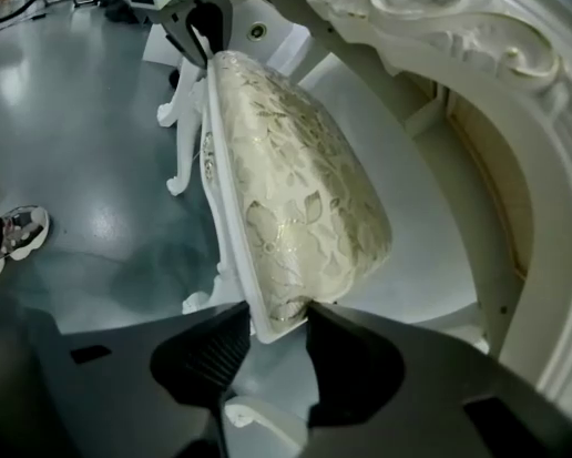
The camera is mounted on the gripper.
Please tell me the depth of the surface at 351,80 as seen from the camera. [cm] Looks like 41.8 centimetres.
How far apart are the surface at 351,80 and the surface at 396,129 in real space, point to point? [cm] That's roughly 23.3 centimetres.
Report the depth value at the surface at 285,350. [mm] The camera is 491 millimetres from the surface at 285,350.
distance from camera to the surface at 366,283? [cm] 50.9 centimetres.
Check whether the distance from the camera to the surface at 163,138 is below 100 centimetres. yep
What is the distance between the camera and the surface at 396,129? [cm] The surface at 396,129 sits about 37.7 centimetres away.
